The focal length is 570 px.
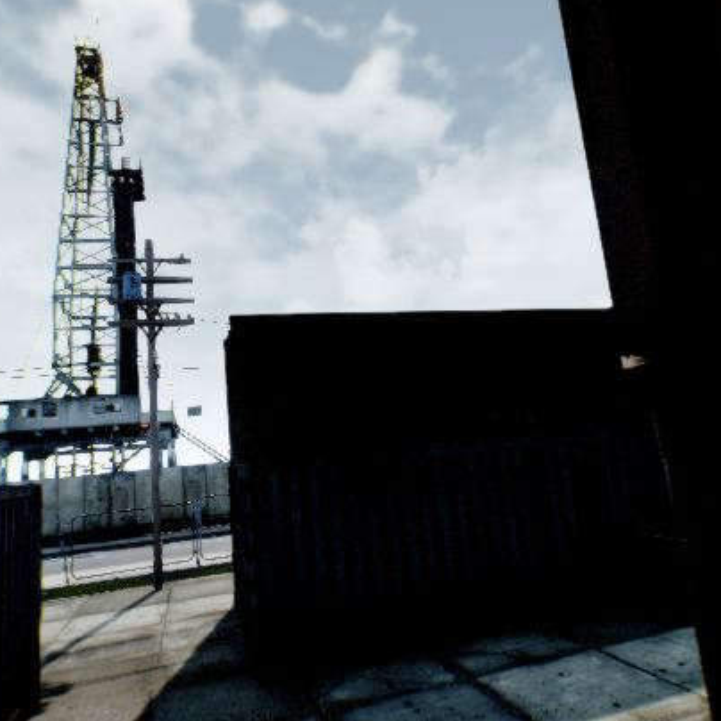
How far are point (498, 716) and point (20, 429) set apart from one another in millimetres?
34104

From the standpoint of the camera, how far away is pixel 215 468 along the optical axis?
106ft

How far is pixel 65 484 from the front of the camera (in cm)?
3016

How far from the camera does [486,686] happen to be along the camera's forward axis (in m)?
7.11

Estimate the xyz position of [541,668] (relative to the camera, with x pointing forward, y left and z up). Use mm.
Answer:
(7479, -2377, -4018)

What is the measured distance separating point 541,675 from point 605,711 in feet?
3.86

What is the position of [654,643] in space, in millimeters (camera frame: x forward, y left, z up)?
(7919, -4094, -3929)

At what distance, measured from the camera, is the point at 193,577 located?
1699cm

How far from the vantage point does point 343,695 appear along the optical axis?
7.32m

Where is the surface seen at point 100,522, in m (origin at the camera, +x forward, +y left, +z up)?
(30.29, 13.52, -8.41)

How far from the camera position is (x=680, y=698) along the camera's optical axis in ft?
20.5

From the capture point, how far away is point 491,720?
6229 mm

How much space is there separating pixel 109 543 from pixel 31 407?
10436 millimetres

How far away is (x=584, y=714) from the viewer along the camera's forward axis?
6.12 m

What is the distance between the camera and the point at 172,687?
26.9ft
